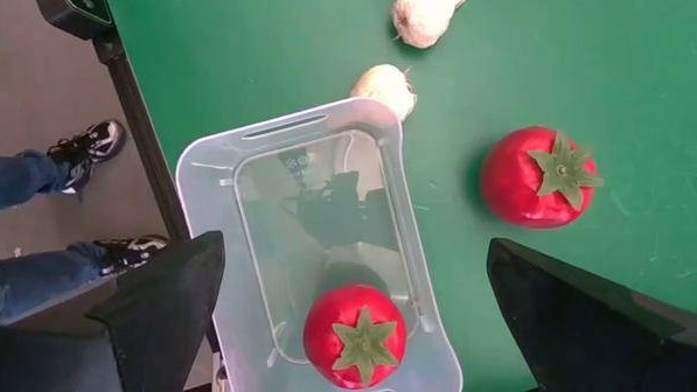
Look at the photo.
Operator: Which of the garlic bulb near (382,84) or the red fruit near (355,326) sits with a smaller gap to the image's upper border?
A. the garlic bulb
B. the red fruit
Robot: A
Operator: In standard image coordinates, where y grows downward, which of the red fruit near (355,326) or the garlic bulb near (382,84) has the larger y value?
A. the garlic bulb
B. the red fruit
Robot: B
